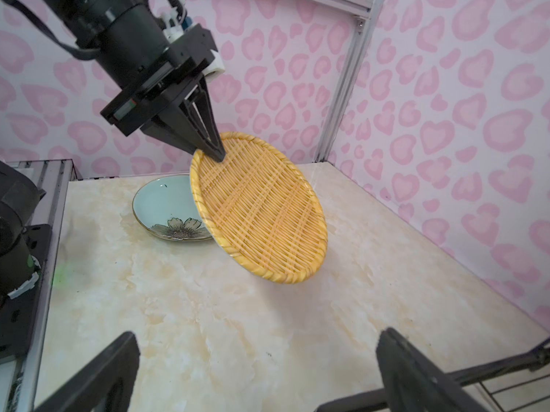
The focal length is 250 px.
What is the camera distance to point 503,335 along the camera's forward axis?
0.425 metres

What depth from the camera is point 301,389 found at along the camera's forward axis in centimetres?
28.7

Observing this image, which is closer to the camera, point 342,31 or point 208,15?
point 208,15

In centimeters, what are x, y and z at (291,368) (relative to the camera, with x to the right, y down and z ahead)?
(1.9, 18.4, 30.1)

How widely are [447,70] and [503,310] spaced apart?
463 millimetres

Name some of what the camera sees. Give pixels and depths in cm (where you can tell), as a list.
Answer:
- orange woven-look plate (260,208): 28.4 cm
- rack (514,367)
- pale green floral plate (165,208): 45.6 cm

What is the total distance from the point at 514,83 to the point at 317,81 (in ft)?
1.380

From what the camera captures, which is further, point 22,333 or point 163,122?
point 22,333

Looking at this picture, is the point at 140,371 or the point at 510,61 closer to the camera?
the point at 140,371

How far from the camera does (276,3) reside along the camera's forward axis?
56.6cm

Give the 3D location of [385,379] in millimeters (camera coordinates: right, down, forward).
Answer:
(38, 57, 89)

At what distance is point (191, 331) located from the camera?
303mm

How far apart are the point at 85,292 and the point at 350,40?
2.696ft

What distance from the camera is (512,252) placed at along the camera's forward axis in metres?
0.510

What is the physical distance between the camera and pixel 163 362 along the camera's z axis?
0.270 metres

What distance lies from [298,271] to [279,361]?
0.131 m

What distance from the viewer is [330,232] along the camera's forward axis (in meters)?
0.534

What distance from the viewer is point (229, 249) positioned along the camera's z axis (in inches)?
8.32
